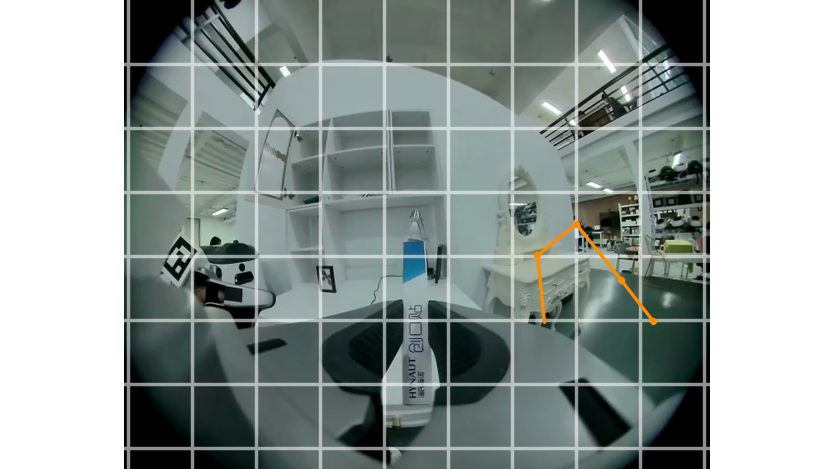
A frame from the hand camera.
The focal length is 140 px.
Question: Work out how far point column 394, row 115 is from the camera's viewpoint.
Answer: 772 mm

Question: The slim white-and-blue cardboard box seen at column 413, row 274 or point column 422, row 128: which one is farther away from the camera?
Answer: point column 422, row 128

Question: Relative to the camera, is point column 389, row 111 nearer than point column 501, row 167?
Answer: yes

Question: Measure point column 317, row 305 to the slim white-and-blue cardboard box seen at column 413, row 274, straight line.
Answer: 661 mm

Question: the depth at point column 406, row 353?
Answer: 93 mm

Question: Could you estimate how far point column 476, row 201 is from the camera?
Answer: 1030 mm

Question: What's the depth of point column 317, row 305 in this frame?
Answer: 507 mm

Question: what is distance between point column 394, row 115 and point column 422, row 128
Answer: 251 mm

